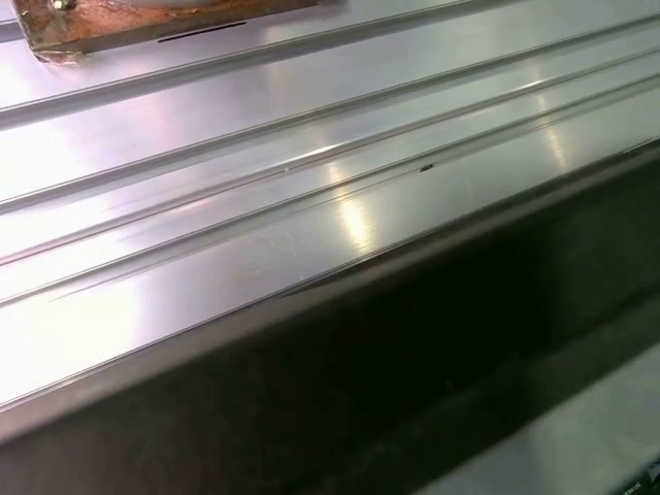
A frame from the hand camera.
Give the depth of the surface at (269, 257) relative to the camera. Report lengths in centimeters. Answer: Roughly 19.4 cm
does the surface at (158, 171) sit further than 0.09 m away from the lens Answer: Yes
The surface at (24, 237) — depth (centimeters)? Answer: Roughly 17.1 cm
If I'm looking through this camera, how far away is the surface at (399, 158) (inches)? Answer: Roughly 8.6 in
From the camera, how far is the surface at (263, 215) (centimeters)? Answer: Roughly 19.8 cm
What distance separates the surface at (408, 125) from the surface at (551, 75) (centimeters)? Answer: Roughly 10.5 cm
